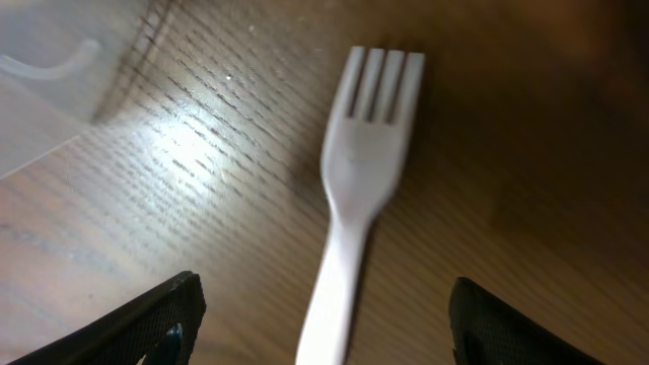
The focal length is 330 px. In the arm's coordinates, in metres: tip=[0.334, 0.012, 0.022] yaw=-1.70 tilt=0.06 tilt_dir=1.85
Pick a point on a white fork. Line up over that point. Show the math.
White fork: at (370, 120)
Going straight down, the gripper lands at: (327, 233)
Offset right in the picture ≈ 0.013 m
Offset up in the picture ≈ 0.044 m
Picture right, in the arm's axes = (cos(yaw), sin(yaw)) = (cos(-1.70), sin(-1.70)) = (-0.129, -0.992)
Picture up, in the arm's axes = (-sin(yaw), cos(yaw)) = (0.992, -0.129)
Move = offset right × picture right + offset up × picture up = 0.013 × (-0.129, -0.992) + 0.044 × (0.992, -0.129) = (0.042, -0.019) m
Goal = tip + move = (0.334, 0.012) + (0.042, -0.019) = (0.376, -0.007) m
Distance to move = √(0.042² + (-0.019)²) = 0.046 m
Lined up to begin with (within 0.02 m)? 0.046 ≥ 0.02, so no
